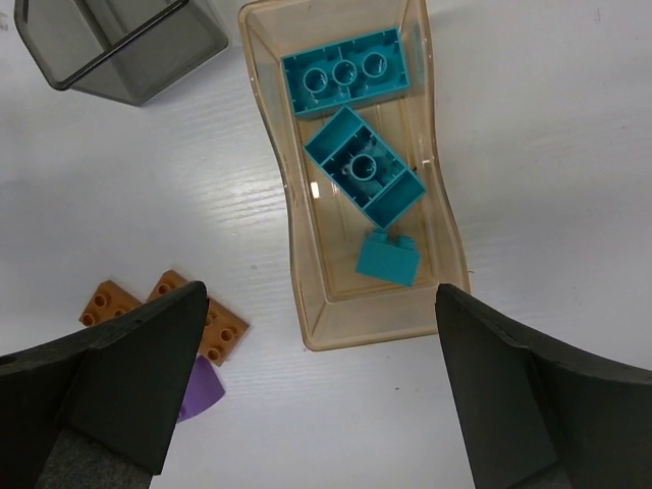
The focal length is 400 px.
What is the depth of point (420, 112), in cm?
22.8
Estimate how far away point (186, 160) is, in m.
0.248
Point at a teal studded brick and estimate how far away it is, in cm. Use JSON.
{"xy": [351, 71], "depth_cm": 21.5}
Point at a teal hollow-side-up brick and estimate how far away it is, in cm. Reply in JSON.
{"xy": [364, 168], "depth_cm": 20.3}
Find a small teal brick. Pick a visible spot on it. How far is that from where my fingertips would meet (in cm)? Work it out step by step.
Where the fingertips would meet: pixel (319, 293), depth ≈ 14.9 cm
Small teal brick: pixel (387, 258), depth ≈ 21.1 cm
Forward = object depth - fingertip depth = 21.1 - 14.9 = 6.2 cm
Right of the fingertips ≈ 3.3 cm
Down from the fingertips ≈ -1.0 cm
Distance = √(forward² + right² + down²) = √(6.2² + 3.3² + (-1.0)²) = 7.1 cm
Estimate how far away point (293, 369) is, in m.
0.259
